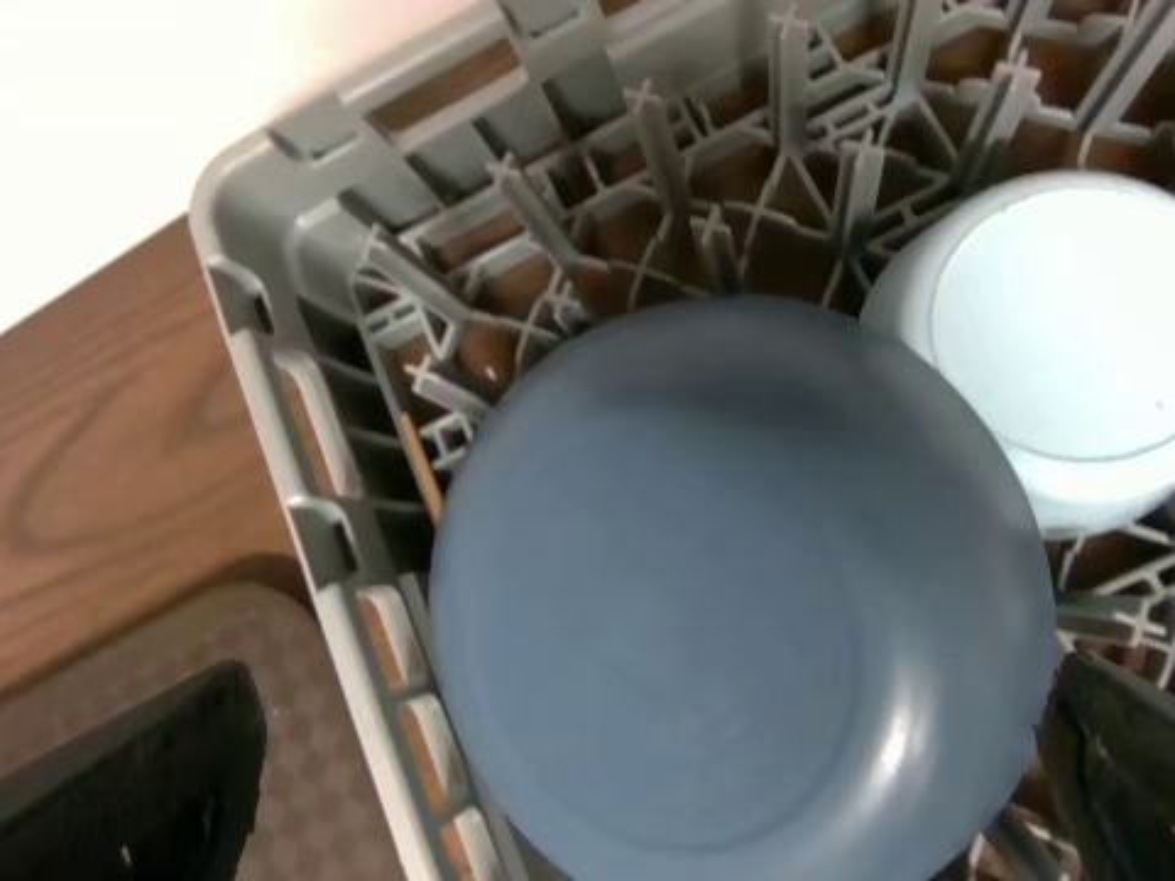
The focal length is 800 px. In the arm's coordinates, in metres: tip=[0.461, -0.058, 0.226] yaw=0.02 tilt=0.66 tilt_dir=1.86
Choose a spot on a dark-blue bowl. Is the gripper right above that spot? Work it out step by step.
Dark-blue bowl: pixel (718, 588)
Spot straight below the gripper: (729, 658)
Error right in the picture ≈ -0.003 m
Error up in the picture ≈ 0.018 m
Picture right, in the arm's axes = (cos(yaw), sin(yaw)) = (cos(0.02), sin(0.02)) = (1.000, 0.020)
Picture up, in the arm's axes = (-sin(yaw), cos(yaw)) = (-0.020, 1.000)
Move = error right × picture right + error up × picture up = -0.003 × (1.000, 0.020) + 0.018 × (-0.020, 1.000) = (-0.003, 0.018) m
Goal = tip + move = (0.461, -0.058) + (-0.003, 0.018) = (0.458, -0.040) m
Length of the move = √((-0.003)² + 0.018²) = 0.018 m
Lined up (within 0.02 m)? 0.018 < 0.02, so yes
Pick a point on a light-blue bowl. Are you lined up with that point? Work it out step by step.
Light-blue bowl: pixel (1078, 331)
Spot straight below the gripper: (729, 658)
Error right in the picture ≈ 0.098 m
Error up in the picture ≈ 0.090 m
Picture right, in the arm's axes = (cos(yaw), sin(yaw)) = (cos(0.02), sin(0.02)) = (1.000, 0.020)
Picture up, in the arm's axes = (-sin(yaw), cos(yaw)) = (-0.020, 1.000)
Move = error right × picture right + error up × picture up = 0.098 × (1.000, 0.020) + 0.090 × (-0.020, 1.000) = (0.096, 0.092) m
Goal = tip + move = (0.461, -0.058) + (0.096, 0.092) = (0.557, 0.034) m
Length of the move = √(0.096² + 0.092²) = 0.133 m
Lined up (within 0.02 m)? 0.133 ≥ 0.02, so no
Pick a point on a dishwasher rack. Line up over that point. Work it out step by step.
Dishwasher rack: pixel (265, 245)
Spot straight below the gripper: (729, 658)
Error right in the picture ≈ -0.183 m
Error up in the picture ≈ 0.149 m
Picture right, in the arm's axes = (cos(yaw), sin(yaw)) = (cos(0.02), sin(0.02)) = (1.000, 0.020)
Picture up, in the arm's axes = (-sin(yaw), cos(yaw)) = (-0.020, 1.000)
Move = error right × picture right + error up × picture up = -0.183 × (1.000, 0.020) + 0.149 × (-0.020, 1.000) = (-0.186, 0.145) m
Goal = tip + move = (0.461, -0.058) + (-0.186, 0.145) = (0.275, 0.087) m
Length of the move = √((-0.186)² + 0.145²) = 0.236 m
Lined up to begin with (within 0.02 m)? 0.236 ≥ 0.02, so no
